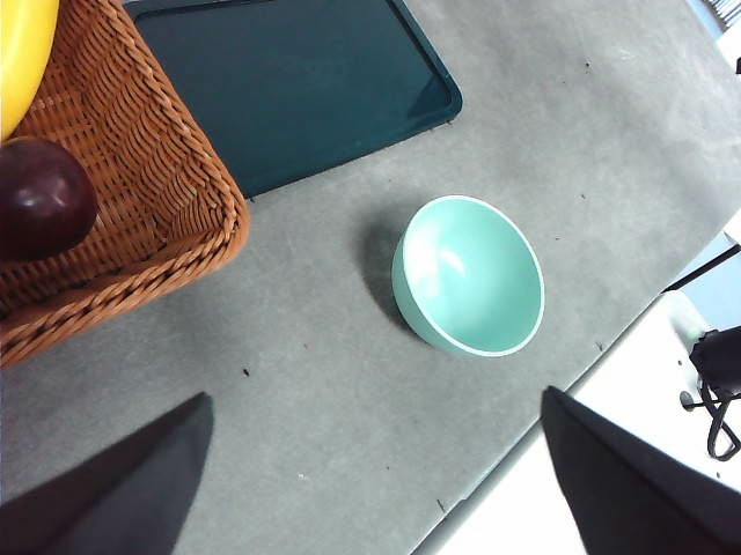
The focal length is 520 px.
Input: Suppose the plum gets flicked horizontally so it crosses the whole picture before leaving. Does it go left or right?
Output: right
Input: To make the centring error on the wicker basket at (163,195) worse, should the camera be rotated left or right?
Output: right
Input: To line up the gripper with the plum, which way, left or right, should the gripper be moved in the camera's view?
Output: left
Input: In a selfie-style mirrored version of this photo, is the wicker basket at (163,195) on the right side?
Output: yes
